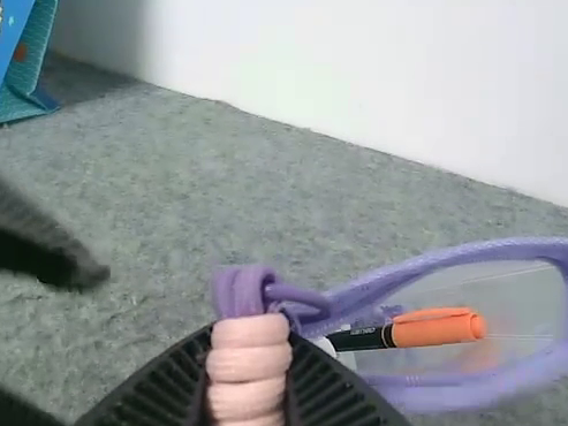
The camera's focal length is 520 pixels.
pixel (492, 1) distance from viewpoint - 16.9 in
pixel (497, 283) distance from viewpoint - 15.1 in
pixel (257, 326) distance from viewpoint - 4.2 in
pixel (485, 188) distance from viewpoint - 19.6 in
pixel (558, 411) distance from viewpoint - 12.3 in
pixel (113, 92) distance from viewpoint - 23.7 in
